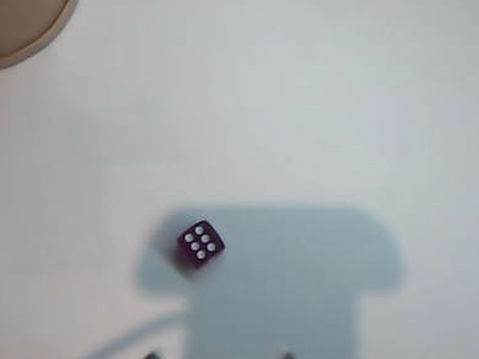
> How far into the scene is the six-showing purple die at (200,244), counting from the camera (centimeters)?
approximately 18.1 centimeters
> I'd like to know the width of the six-showing purple die at (200,244). (Unit: centimeters)
approximately 1.2 centimeters
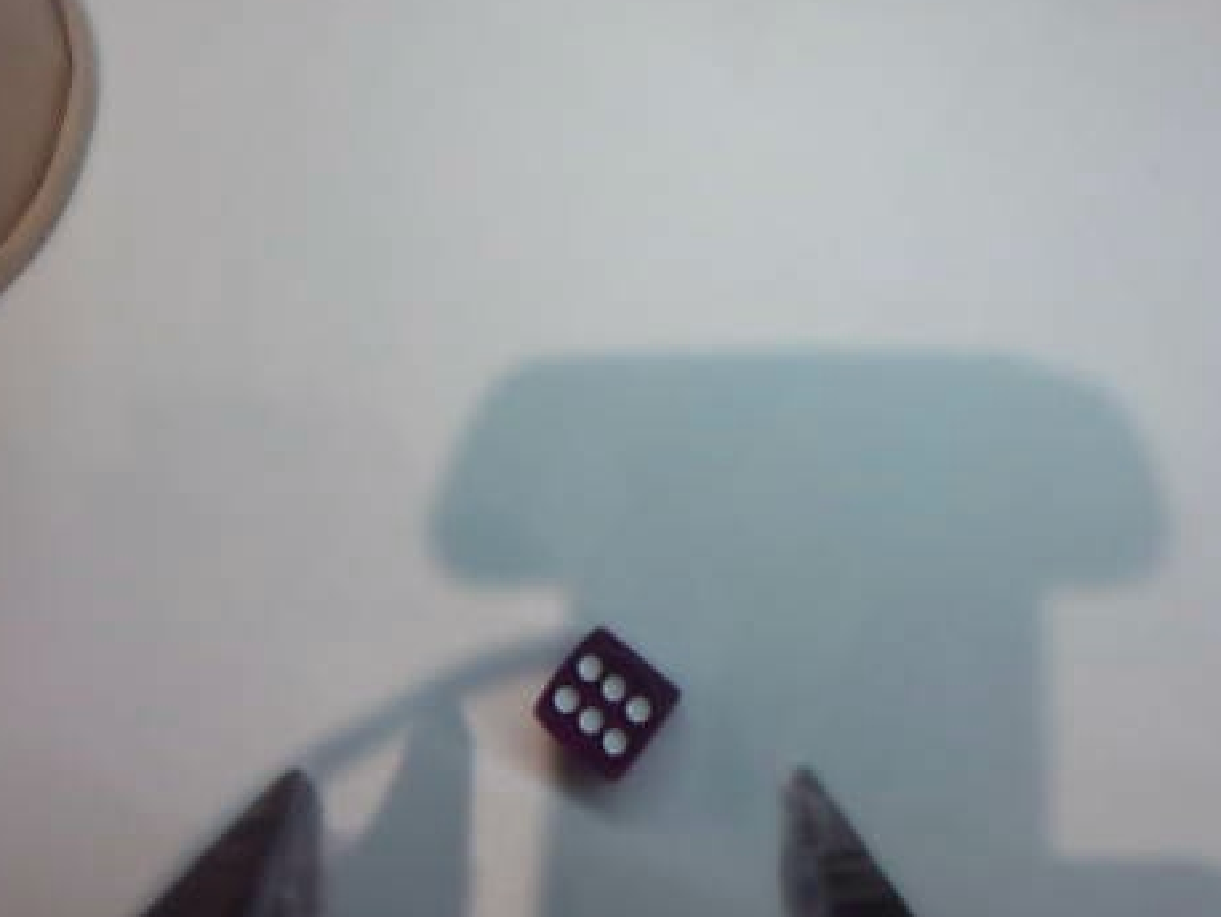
> How far into the scene is the six-showing purple die at (603,702), counting from the camera (centimeters)?
approximately 12.7 centimeters
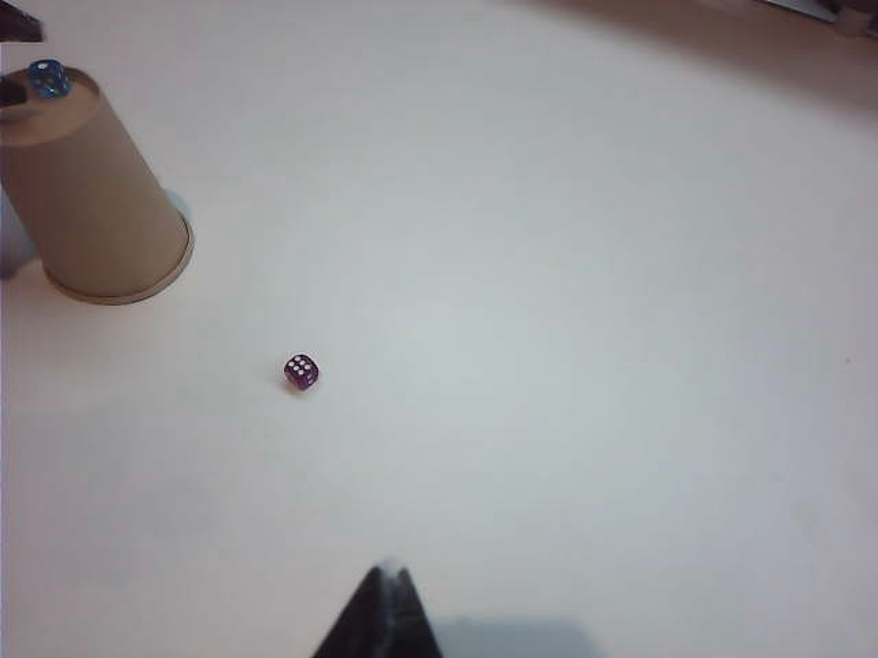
> How far into the scene is the blue die at (47,74), counting from the camera (centimeters)?
approximately 26.5 centimeters
